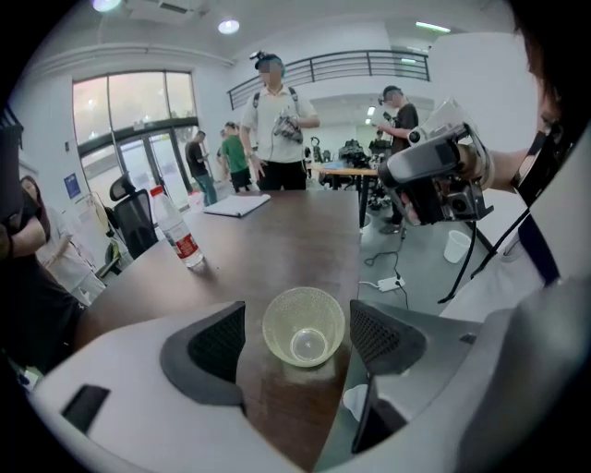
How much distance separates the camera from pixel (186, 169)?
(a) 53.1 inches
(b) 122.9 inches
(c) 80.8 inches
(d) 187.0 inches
b
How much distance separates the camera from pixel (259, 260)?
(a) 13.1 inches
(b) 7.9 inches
a
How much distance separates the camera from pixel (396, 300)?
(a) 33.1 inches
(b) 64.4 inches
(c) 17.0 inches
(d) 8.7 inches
a
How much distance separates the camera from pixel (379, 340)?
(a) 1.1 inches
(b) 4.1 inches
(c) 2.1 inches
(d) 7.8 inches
c
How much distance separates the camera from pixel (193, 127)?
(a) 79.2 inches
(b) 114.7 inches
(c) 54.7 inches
b
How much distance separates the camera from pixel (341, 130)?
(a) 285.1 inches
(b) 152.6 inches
b
